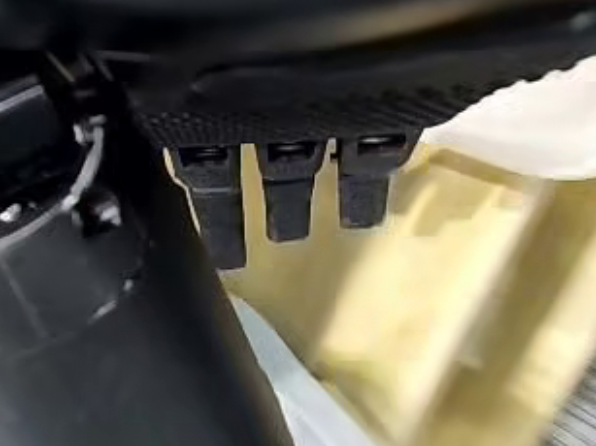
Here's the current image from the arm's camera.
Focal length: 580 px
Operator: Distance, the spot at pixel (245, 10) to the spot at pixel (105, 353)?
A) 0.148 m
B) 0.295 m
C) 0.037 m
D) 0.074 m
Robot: C)
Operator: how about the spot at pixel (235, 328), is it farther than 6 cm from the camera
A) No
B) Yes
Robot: B)
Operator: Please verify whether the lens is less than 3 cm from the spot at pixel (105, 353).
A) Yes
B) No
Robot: B)
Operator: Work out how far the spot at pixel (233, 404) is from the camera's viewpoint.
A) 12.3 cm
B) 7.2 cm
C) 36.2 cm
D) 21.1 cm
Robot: B)
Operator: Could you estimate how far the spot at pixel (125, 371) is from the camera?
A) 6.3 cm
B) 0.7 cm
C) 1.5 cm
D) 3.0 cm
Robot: A)
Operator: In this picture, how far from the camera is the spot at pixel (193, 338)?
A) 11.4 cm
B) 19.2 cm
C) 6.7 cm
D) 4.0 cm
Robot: C)
